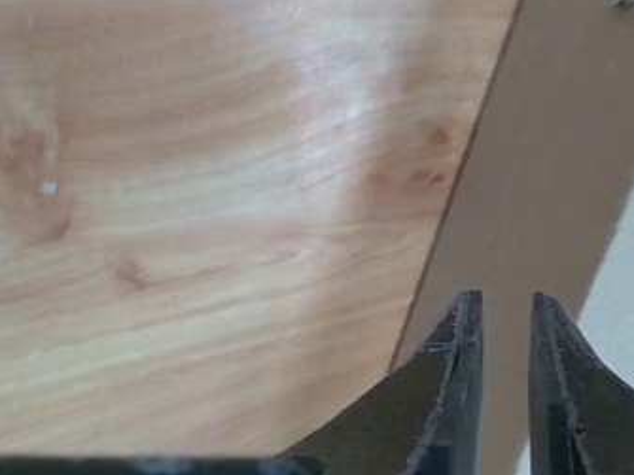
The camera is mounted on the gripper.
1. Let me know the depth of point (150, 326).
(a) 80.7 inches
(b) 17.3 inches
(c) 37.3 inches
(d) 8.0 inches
d
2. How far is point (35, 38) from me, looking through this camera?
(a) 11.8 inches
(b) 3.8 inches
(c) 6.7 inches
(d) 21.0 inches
c
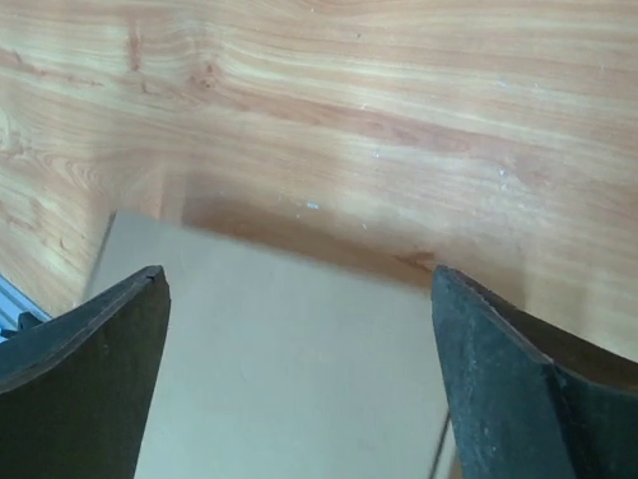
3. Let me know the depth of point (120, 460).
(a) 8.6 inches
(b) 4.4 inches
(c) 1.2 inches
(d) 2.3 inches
b
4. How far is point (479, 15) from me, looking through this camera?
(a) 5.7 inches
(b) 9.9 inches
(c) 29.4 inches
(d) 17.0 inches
b
